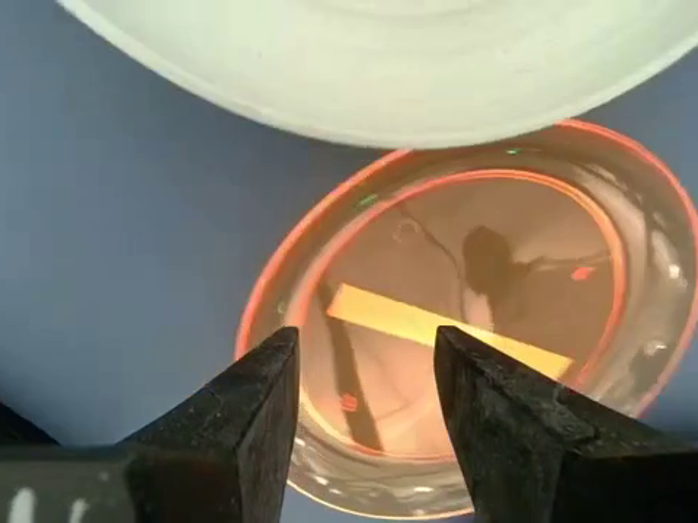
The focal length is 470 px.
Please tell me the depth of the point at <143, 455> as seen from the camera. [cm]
3.4 centimeters
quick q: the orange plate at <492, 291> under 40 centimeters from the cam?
yes
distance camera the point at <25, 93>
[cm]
10.7 centimeters
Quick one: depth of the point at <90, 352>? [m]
0.144 meters
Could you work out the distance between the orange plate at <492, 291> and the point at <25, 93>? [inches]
5.7 inches
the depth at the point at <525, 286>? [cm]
16.3 centimeters
